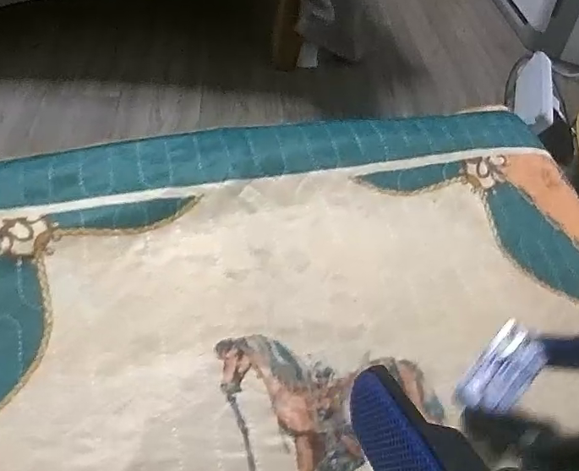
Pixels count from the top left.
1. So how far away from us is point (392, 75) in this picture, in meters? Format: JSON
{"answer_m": 0.843}
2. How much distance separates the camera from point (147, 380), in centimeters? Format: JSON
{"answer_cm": 25.1}
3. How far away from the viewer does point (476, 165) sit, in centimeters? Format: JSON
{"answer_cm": 37.2}
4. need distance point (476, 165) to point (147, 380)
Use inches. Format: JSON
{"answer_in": 10.8}
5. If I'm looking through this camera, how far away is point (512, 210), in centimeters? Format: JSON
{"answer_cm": 35.7}
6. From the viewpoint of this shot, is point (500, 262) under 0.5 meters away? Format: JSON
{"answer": true}
